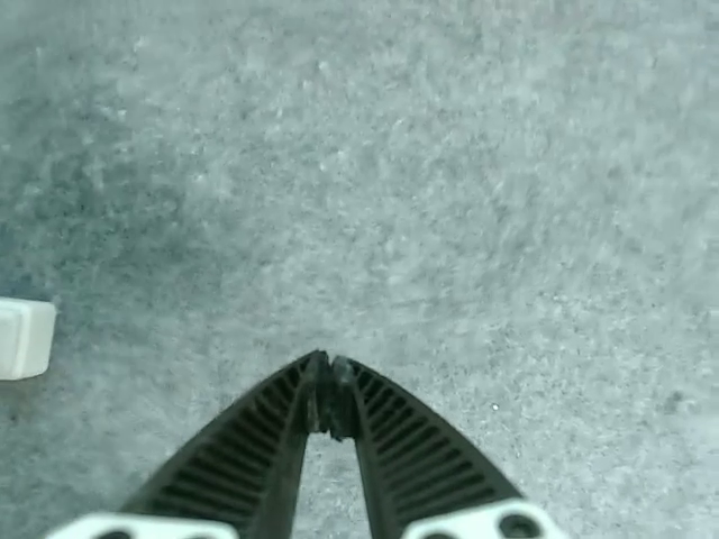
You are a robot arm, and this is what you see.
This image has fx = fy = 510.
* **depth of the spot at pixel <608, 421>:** 23 centimeters.
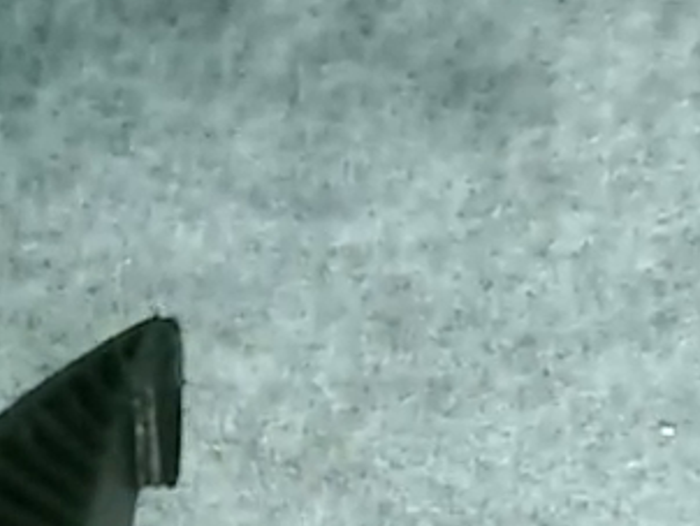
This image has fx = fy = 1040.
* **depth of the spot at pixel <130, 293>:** 16 centimeters.
